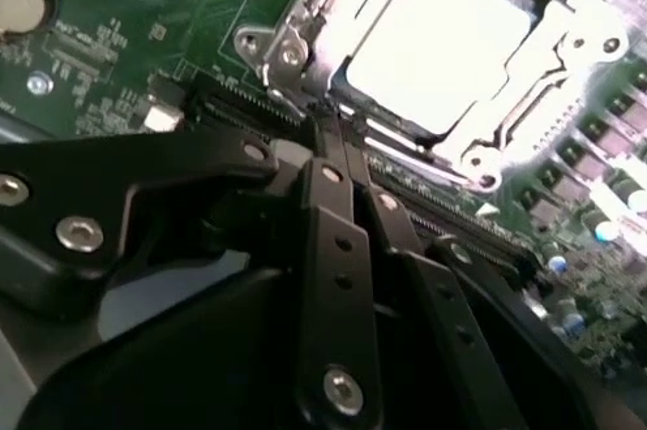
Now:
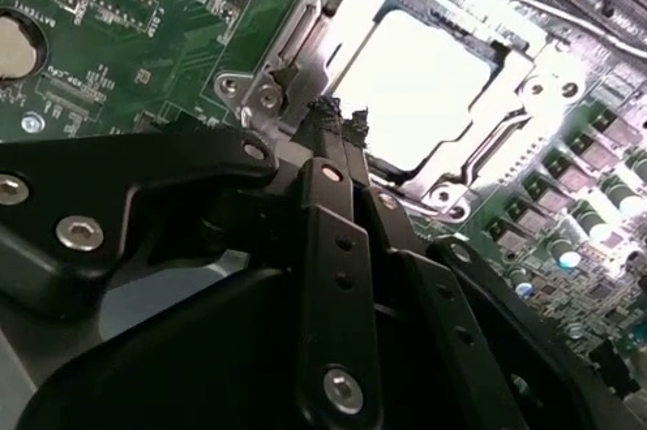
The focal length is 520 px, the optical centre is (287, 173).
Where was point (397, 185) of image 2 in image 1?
[426, 150]
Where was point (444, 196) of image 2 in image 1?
[475, 161]
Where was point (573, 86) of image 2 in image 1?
[615, 41]
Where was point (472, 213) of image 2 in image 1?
[504, 181]
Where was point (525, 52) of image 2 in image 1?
[565, 3]
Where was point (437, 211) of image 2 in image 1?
[468, 179]
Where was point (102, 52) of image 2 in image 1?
[114, 5]
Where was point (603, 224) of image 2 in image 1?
[642, 192]
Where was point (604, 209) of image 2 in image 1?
[642, 176]
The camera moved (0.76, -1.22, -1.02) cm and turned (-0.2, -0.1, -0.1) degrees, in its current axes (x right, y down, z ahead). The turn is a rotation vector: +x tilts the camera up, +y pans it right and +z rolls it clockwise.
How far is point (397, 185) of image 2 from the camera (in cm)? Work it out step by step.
In image 1: (426, 150)
Lens distortion: small
Without the rotation = (426, 150) rotated by (0.2, 0.1, 0.1) degrees = (427, 148)
Disparity in y = 148 - 185 = -37 px
Pixels from centre = 148 - 173 = -25 px
Depth = (focal length * move down - pixels from centre * move ahead) / disparity = (520 * (-1.22) - (-25) * (-1.02)) / (-37) = (-634.4 - 25.5) / (-37) = -659.9 / (-37) = 17.8 cm
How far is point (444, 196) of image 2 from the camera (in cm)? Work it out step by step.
In image 1: (475, 161)
Lens distortion: small
Without the rotation = (475, 161) rotated by (0.2, 0.1, 0.1) degrees = (476, 160)
Disparity in y = 160 - 196 = -36 px
Pixels from centre = 160 - 173 = -13 px
Depth = (focal length * move down - pixels from centre * move ahead) / disparity = (520 * (-1.22) - (-13) * (-1.02)) / (-36) = (-634.4 - 13.26) / (-36) = -647.66 / (-36) = 18.0 cm
